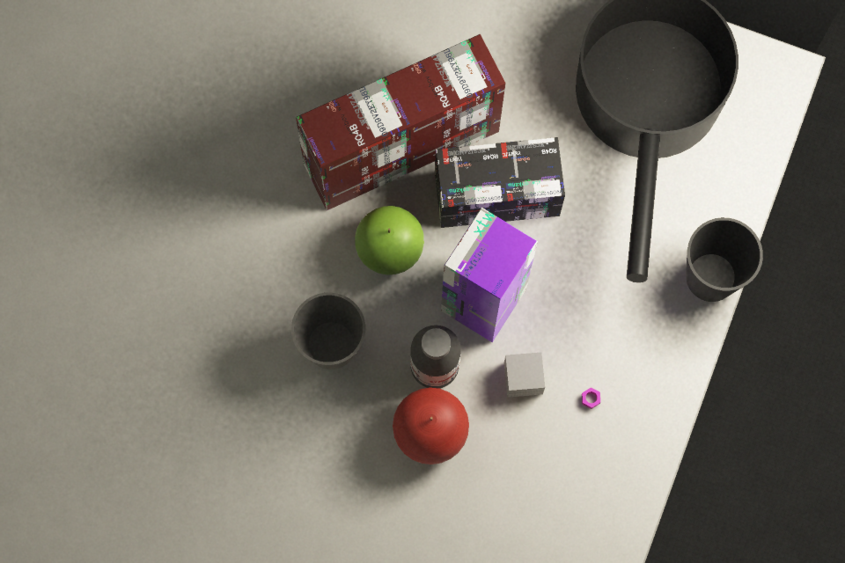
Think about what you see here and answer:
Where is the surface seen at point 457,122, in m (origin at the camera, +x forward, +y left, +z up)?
(2.151, -0.037, 0.168)

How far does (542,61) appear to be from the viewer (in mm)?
2277

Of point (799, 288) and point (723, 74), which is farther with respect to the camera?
point (799, 288)

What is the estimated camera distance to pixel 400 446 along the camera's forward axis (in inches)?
83.70

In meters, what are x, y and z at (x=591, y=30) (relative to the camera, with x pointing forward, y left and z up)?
(2.206, -0.183, 0.273)

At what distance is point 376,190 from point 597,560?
1.541 ft

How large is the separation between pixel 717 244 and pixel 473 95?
0.321 metres

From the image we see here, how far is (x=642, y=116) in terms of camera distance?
2.258 meters

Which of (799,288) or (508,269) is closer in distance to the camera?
(508,269)

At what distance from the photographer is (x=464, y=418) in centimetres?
212.1

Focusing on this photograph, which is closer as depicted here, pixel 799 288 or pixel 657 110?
pixel 657 110

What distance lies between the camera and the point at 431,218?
223.2 cm

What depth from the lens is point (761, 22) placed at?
2.642 meters

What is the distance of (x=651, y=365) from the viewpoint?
2.193m

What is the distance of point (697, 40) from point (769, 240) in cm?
72.8

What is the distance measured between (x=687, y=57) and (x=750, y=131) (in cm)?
11.0

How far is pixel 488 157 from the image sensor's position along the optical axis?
216.3 centimetres
